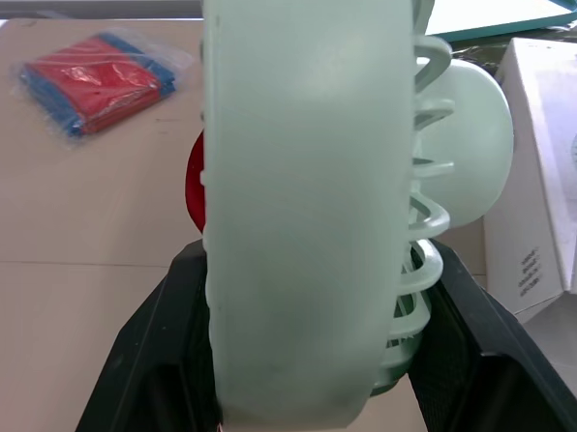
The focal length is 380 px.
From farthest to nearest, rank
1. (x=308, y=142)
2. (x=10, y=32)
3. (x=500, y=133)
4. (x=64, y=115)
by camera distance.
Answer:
(x=10, y=32) → (x=64, y=115) → (x=500, y=133) → (x=308, y=142)

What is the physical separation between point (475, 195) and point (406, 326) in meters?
0.049

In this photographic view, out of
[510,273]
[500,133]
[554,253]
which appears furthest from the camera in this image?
[510,273]

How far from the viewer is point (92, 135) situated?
1.226 feet

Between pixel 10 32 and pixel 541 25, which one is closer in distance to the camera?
pixel 541 25

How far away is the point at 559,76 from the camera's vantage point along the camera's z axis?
0.962 feet

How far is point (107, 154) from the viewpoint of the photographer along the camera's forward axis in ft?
1.177

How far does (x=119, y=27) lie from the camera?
0.499 metres

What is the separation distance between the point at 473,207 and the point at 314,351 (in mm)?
64

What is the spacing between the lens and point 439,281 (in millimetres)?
68

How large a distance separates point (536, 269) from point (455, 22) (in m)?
0.267

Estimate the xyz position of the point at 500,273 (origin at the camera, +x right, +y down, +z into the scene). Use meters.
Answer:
(0.147, 0.041, 0.264)

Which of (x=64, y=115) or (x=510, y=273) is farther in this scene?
(x=64, y=115)

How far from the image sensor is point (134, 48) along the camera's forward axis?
0.429m

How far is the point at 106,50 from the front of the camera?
1.388 ft

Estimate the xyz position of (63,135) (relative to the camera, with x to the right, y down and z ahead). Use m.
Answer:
(-0.226, -0.081, 0.375)

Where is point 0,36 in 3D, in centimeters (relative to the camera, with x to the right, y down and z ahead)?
(-38.7, -24.2, 49.8)

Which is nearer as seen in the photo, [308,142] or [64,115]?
[308,142]

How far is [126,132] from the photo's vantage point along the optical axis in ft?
1.238

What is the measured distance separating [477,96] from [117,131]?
362 mm

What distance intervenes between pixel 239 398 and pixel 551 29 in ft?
1.548

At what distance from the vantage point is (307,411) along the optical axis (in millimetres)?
64

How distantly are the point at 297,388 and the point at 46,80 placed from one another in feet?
1.450
